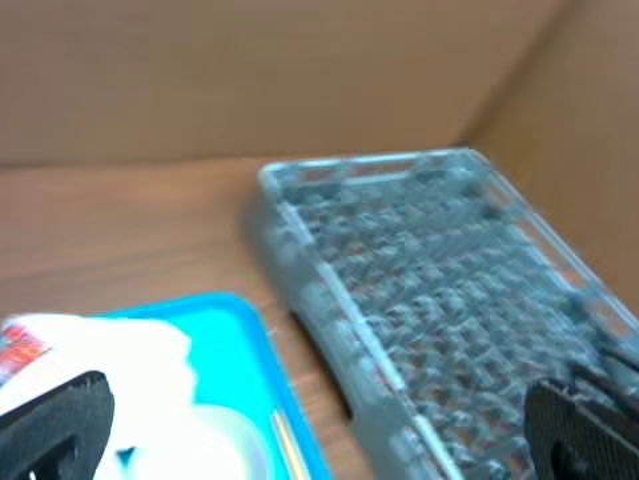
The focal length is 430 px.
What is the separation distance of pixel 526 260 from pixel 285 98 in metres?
0.513

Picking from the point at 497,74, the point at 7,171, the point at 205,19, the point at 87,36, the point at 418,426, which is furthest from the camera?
the point at 497,74

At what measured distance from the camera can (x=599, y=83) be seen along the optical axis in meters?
0.830

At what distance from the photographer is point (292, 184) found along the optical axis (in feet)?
1.989

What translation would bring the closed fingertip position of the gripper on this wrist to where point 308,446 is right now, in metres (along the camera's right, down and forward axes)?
(-0.011, 0.182, 0.357)

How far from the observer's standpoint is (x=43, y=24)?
0.421 metres

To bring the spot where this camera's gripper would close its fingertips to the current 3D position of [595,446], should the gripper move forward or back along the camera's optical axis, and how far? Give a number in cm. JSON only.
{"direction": "back", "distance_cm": 2.3}

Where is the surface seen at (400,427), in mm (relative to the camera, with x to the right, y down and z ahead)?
(82, 189, 435)

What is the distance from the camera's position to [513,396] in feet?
1.937

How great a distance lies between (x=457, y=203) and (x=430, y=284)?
23.1 cm

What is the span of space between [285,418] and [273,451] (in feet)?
0.123

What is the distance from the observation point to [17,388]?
36.0cm

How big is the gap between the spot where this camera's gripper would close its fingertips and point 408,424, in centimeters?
37.4

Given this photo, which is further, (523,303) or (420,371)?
(523,303)

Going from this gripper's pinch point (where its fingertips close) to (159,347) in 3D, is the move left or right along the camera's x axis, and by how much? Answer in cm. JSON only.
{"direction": "left", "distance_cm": 16.7}

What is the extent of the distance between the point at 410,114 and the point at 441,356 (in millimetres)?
483

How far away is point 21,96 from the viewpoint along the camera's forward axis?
18.43 inches

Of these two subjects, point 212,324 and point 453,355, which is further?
point 453,355

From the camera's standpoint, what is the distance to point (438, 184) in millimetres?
828

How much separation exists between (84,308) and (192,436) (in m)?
0.184

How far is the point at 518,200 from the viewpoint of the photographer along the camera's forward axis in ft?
2.586

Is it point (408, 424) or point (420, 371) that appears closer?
point (408, 424)

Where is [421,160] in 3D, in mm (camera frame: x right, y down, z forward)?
(181, -140, 765)

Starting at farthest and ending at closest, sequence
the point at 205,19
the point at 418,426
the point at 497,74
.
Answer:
the point at 497,74 → the point at 205,19 → the point at 418,426

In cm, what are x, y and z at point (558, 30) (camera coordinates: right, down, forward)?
(47.8, -41.9, 85.6)

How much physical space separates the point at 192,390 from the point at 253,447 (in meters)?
0.089

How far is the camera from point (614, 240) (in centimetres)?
86.5
